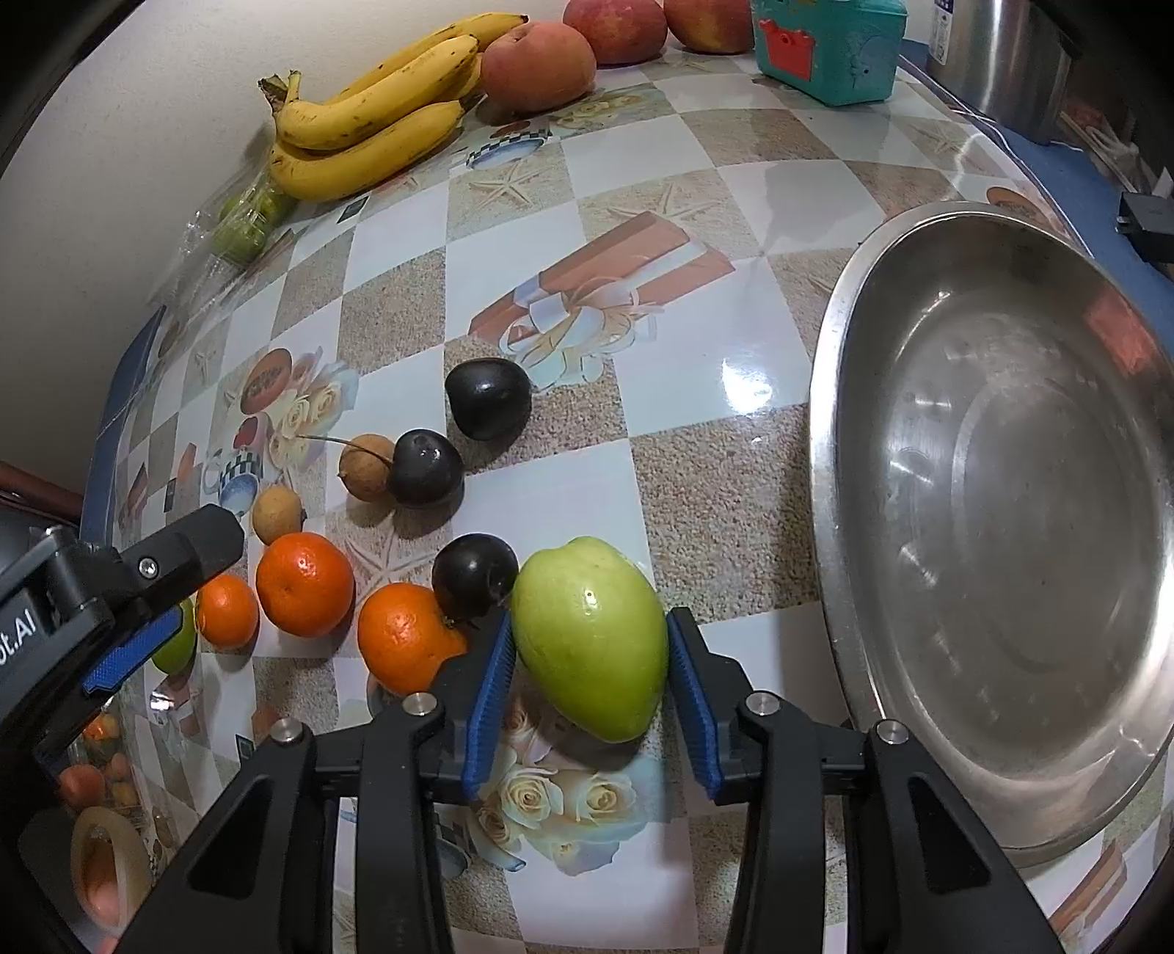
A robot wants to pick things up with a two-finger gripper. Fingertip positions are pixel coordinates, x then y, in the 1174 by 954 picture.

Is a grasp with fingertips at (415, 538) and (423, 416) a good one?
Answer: Yes

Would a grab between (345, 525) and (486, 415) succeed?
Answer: No

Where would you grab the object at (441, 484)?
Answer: [[401, 542], [418, 412]]

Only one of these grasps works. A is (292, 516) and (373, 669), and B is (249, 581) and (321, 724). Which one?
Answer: A

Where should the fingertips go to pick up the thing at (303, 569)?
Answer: [[324, 664], [329, 509]]

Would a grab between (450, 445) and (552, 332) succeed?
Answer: No

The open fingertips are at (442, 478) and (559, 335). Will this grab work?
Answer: No

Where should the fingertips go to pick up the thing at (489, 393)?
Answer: [[456, 358], [546, 454]]

